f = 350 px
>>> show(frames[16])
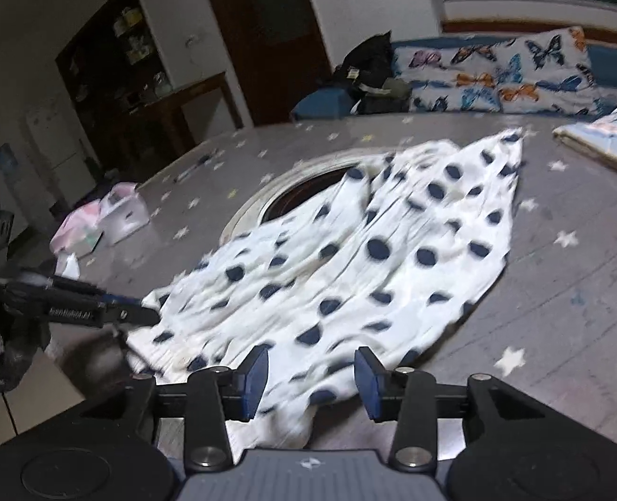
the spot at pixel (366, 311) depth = 0.252 meters.
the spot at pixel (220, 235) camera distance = 0.454 meters.
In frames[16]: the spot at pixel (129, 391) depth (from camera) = 0.074 meters.
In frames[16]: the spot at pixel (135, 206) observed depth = 0.560 meters.
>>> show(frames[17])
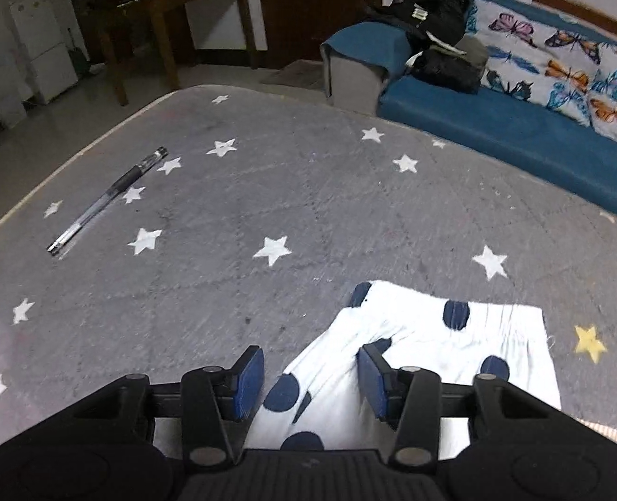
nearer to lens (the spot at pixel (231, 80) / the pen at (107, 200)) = The pen at (107, 200).
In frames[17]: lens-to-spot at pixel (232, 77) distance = 2.316 meters.
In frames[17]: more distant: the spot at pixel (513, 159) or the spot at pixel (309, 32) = The spot at pixel (309, 32).
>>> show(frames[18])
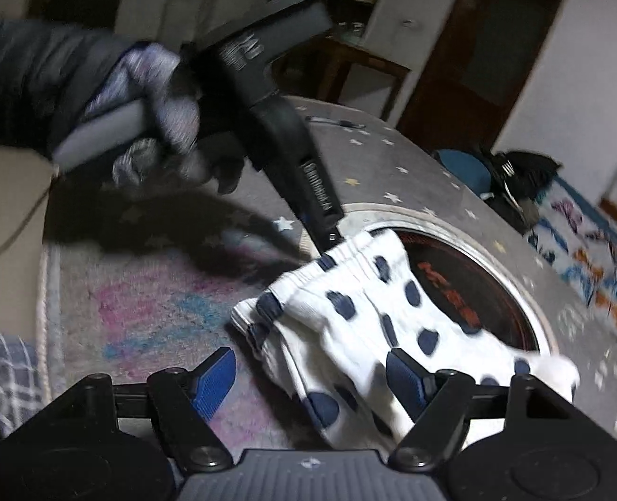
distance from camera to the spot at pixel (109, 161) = 0.179 meters.
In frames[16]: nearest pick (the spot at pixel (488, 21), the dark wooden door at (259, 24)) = The spot at pixel (488, 21).
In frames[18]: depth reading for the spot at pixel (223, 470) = 0.052 meters.
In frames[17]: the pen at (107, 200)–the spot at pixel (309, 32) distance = 2.258 meters.
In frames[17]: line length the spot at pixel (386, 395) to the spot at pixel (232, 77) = 2.647 meters.
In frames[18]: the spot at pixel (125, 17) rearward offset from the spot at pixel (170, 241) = 3.138 meters.
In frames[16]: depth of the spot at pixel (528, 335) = 0.211 meters.
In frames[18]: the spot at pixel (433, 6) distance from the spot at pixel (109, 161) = 3.212 meters.
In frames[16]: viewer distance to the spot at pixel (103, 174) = 4.109 meters.
